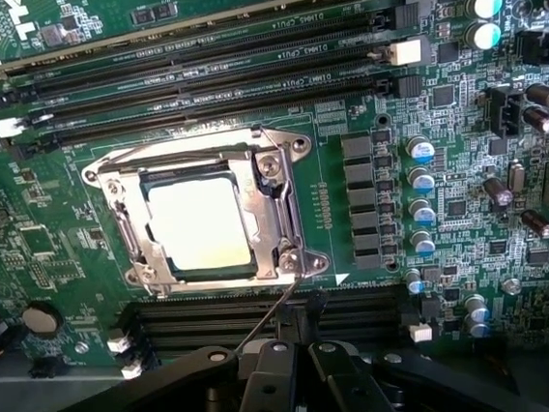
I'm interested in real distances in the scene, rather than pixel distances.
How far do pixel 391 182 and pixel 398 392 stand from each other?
0.268 feet

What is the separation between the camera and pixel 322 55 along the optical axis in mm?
133

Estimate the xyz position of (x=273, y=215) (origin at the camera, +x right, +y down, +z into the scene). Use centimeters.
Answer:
(-0.1, 0.4, 15.8)

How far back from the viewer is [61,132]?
157mm

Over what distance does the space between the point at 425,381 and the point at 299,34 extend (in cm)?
11.3

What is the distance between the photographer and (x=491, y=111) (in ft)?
0.45

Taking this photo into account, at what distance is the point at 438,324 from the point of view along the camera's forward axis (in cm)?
17.9

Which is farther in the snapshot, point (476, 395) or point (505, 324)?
point (505, 324)

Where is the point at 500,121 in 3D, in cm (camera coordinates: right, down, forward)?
(7.6, -2.8, 12.8)

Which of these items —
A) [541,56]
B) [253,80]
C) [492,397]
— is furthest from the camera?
[253,80]

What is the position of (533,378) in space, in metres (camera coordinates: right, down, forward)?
(0.116, 0.077, 0.171)

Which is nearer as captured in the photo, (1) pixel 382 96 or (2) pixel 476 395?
(2) pixel 476 395

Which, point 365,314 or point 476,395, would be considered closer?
point 476,395

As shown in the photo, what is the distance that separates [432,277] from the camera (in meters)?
0.17

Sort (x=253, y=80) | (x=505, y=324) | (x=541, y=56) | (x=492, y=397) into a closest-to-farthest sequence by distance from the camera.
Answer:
(x=492, y=397) → (x=541, y=56) → (x=253, y=80) → (x=505, y=324)

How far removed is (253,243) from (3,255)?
0.14 metres

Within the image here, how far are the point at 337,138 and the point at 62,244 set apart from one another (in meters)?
0.14

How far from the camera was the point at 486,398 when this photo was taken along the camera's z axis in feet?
0.26

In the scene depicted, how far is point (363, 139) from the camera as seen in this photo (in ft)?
0.46

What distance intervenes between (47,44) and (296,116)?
0.10 meters

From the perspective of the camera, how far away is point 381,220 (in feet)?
0.53

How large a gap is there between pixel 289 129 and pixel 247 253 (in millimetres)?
57

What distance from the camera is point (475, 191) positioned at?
0.497ft
